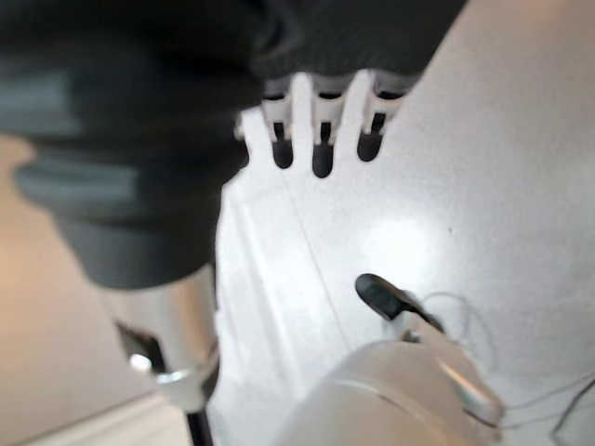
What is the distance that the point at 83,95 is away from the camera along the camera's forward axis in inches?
2.51

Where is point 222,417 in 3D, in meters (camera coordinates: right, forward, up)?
(-0.180, 0.875, -0.536)

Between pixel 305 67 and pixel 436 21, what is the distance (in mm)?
40

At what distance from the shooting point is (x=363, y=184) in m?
0.66

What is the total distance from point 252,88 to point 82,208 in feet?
0.20

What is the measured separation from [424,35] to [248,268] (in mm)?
760

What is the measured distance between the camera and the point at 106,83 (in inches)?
2.52

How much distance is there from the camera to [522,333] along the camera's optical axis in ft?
1.73

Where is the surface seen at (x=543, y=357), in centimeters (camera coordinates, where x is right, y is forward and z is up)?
(45.5, 51.1, -21.0)

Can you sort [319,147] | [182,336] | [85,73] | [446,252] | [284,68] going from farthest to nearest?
[446,252] → [319,147] → [182,336] → [284,68] → [85,73]

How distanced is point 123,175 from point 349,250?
0.63 metres

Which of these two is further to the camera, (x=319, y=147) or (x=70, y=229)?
(x=319, y=147)

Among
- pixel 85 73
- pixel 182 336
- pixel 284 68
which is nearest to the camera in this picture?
pixel 85 73

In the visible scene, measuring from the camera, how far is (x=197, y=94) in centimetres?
7.3

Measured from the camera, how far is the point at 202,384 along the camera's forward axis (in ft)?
0.48

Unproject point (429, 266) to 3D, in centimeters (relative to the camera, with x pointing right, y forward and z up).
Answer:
(29.8, 59.9, -5.9)

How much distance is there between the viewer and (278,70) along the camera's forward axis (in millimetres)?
87

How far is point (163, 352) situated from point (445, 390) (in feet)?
0.55

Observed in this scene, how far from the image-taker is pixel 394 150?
24.93 inches

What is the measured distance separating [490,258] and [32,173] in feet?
2.15

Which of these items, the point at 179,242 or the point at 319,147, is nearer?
the point at 179,242

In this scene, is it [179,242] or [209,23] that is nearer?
[209,23]

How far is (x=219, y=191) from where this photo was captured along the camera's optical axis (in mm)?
103
